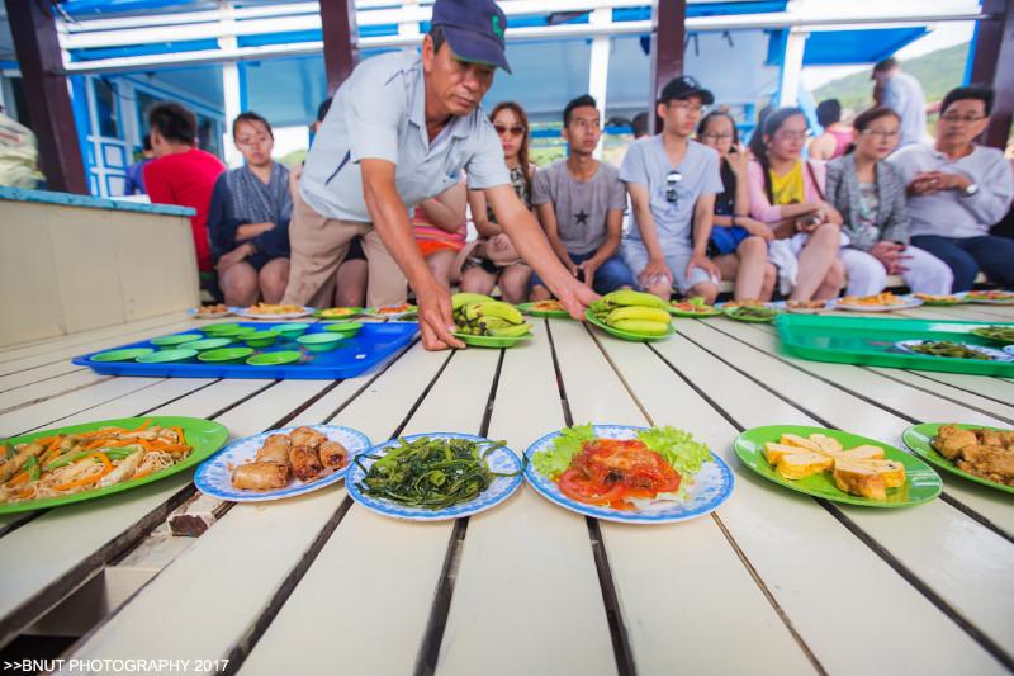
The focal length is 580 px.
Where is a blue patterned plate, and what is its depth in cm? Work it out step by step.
Pixel: (659, 511)
Endpoints: (525, 471), (728, 496)
Size in pixels = √((728 − 525)² + (496 − 471)²) = 205 px
Physical size ≈ 21.0 cm
Distance from the camera = focal length × physical size / size in pixels = 580 × 21.0 / 205 = 59.4 cm
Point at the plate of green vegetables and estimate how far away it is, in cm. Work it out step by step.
Pixel: (434, 476)
Endpoints: (345, 482), (520, 471)
Size in pixels = √((520 − 345)² + (482 − 471)²) = 175 px
Physical size ≈ 18.6 cm
Distance from the camera = focal length × physical size / size in pixels = 580 × 18.6 / 175 = 61.6 cm
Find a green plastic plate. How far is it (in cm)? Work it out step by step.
Pixel: (824, 481)
Endpoints: (733, 445), (941, 488)
Size in pixels = √((941 − 733)² + (488 − 445)²) = 212 px
Physical size ≈ 23.1 cm
Distance from the camera = focal length × physical size / size in pixels = 580 × 23.1 / 212 = 63.2 cm
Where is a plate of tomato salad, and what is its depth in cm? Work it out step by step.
Pixel: (629, 473)
Endpoints: (527, 463), (733, 483)
Size in pixels = √((733 − 527)² + (483 − 463)²) = 207 px
Physical size ≈ 21.9 cm
Distance from the camera = focal length × physical size / size in pixels = 580 × 21.9 / 207 = 61.4 cm
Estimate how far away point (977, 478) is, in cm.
62.9
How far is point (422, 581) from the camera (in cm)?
50.5
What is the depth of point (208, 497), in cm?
62.6
